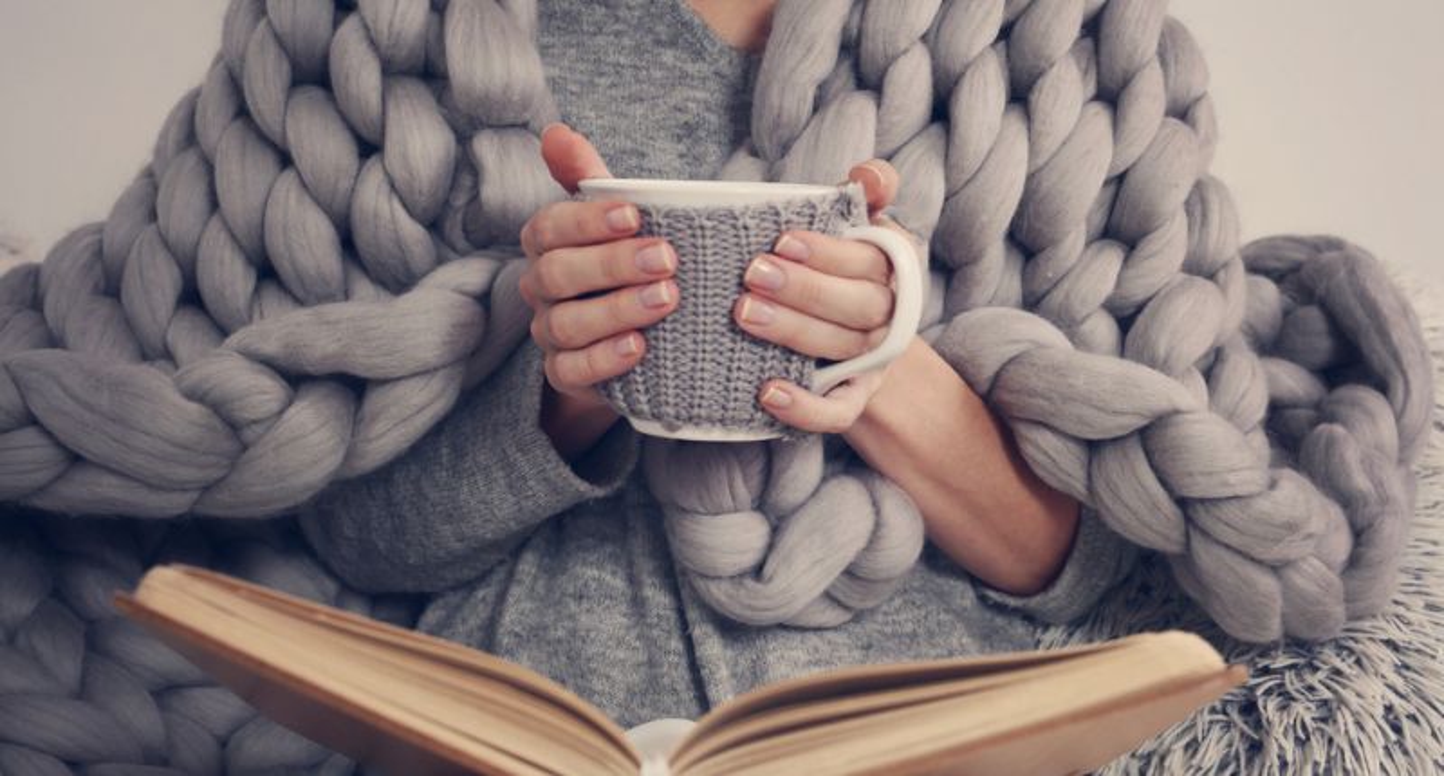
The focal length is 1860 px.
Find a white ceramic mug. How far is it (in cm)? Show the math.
Location: (715, 284)
Opposite edges: (632, 424), (849, 183)
Apparent span = √((849 − 632)² + (424 − 183)²) = 324 px
Physical span ≈ 11.0 cm
Distance from the camera = focal length × physical span / apparent span = 1860 × 11.0 / 324 = 63.1 cm
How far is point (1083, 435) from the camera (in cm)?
71.5
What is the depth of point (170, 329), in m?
0.751
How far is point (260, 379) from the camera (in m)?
0.709
